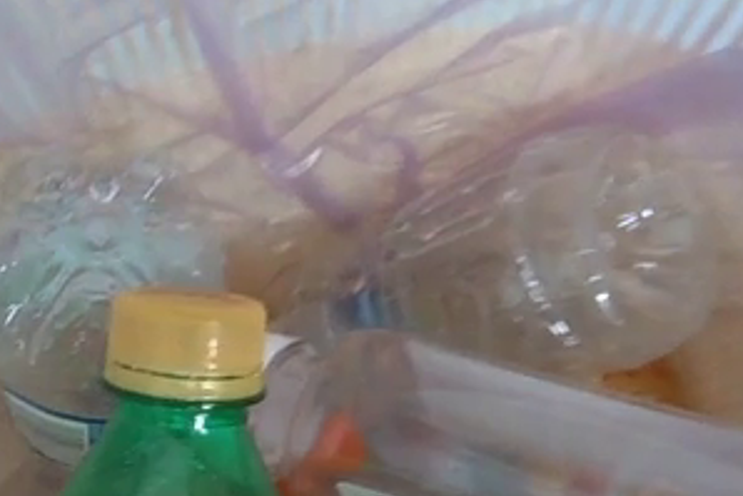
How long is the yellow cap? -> 3.0 cm
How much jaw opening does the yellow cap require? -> 2.0 cm
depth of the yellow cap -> 17.7 cm
